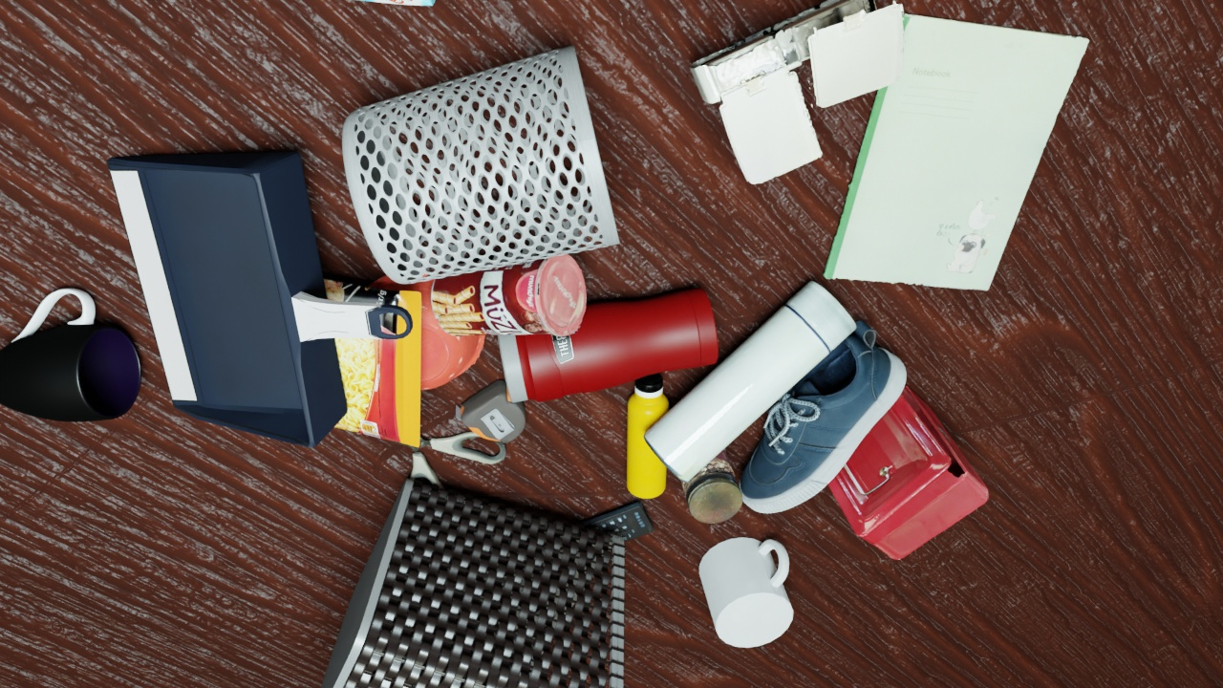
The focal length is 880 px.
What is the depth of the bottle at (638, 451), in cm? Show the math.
Edge pixels: (647, 375), (647, 499)
Physical size ≈ 13.1 cm
Size in pixels = 499 - 375 = 124 px
Depth = focal length · physical size / size in pixels = 880 · 13.1 / 124 = 93.0 cm
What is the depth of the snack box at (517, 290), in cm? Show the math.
Edge pixels: (430, 295), (586, 295)
Physical size ≈ 13.7 cm
Size in pixels = 586 - 430 = 156 px
Depth = focal length · physical size / size in pixels = 880 · 13.7 / 156 = 77.3 cm
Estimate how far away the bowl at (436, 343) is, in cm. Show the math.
Edge pixels: (384, 276), (436, 387)
Physical size ≈ 11.6 cm
Size in pixels = √((436 - 384)² + (387 - 276)²) = 123 px
Depth = focal length · physical size / size in pixels = 880 · 11.6 / 123 = 83.0 cm
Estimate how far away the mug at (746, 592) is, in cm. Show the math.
Edge pixels: (746, 537), (746, 648)
Physical size ≈ 13.1 cm
Size in pixels = 648 - 537 = 111 px
Depth = focal length · physical size / size in pixels = 880 · 13.1 / 111 = 103.9 cm
